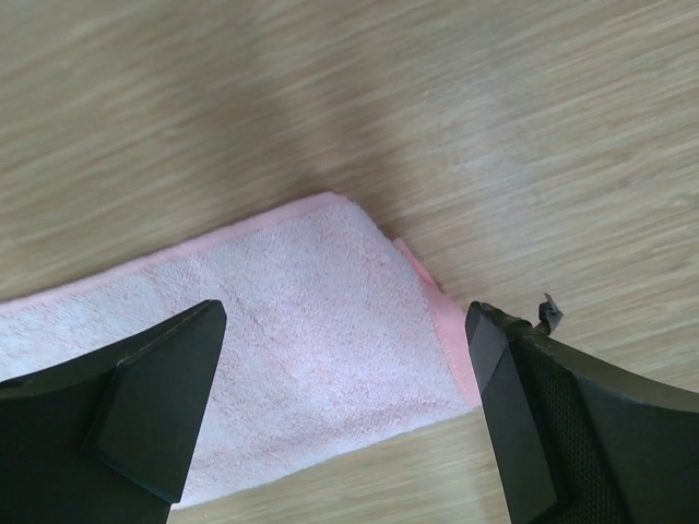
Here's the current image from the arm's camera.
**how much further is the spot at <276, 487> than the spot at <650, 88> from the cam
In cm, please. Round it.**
9 cm

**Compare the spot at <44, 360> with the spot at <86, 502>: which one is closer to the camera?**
the spot at <86, 502>

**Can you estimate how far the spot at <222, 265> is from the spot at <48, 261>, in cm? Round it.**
9 cm

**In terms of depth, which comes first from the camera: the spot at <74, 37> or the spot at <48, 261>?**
the spot at <74, 37>

